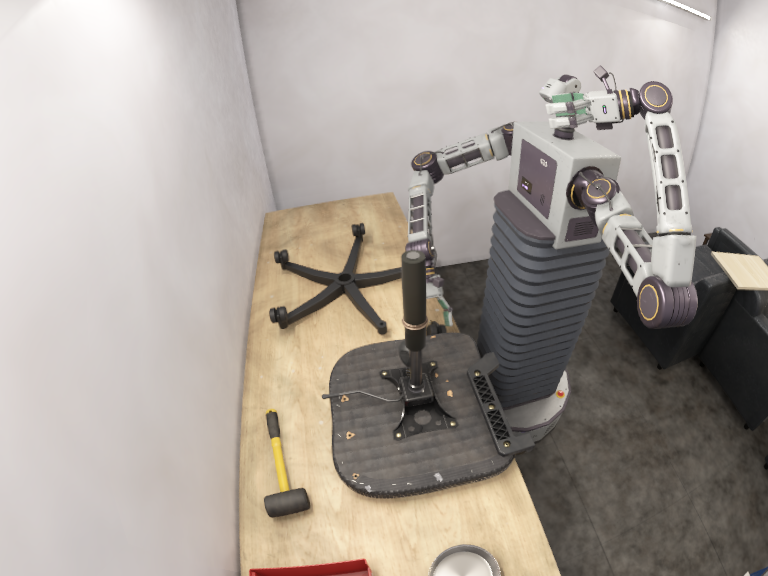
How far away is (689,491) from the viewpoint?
1.318 meters

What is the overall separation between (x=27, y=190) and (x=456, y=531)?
981 mm

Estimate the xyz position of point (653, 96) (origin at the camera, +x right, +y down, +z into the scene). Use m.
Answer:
(0.517, -0.367, 0.531)

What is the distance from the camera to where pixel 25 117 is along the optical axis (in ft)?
0.922

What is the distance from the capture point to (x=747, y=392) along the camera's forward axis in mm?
1451

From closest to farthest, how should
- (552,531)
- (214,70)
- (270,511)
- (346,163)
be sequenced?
(270,511) → (214,70) → (552,531) → (346,163)

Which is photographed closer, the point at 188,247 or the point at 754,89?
the point at 188,247

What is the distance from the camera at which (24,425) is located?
0.250 metres

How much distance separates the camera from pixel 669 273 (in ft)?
1.828

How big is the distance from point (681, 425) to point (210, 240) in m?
2.497

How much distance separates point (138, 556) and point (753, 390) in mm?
2734

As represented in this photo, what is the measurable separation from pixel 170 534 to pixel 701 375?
2827mm

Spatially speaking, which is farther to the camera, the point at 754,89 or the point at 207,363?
the point at 754,89

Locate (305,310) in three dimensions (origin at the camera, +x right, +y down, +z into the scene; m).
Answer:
(-0.266, 0.076, 1.264)

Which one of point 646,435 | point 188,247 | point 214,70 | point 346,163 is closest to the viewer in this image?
point 188,247

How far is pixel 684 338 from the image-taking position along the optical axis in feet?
5.541

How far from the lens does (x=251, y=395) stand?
3.437 feet

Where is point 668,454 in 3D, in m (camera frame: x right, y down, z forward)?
(1.550, 0.907, 1.513)

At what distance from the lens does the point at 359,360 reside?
3.464 feet

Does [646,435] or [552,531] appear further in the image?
[646,435]

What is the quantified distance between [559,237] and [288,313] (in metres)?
0.893

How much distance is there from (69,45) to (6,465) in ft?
1.858

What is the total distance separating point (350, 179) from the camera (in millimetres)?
2331
